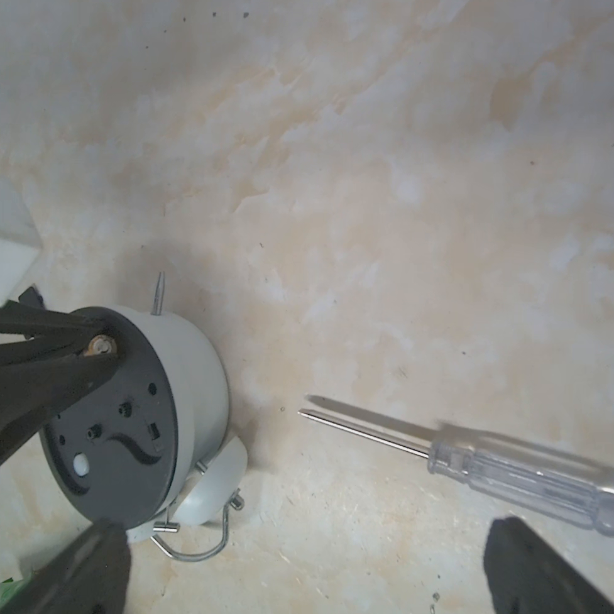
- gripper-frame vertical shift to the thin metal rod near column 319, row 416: 8 centimeters down
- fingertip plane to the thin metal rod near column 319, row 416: 11 centimeters
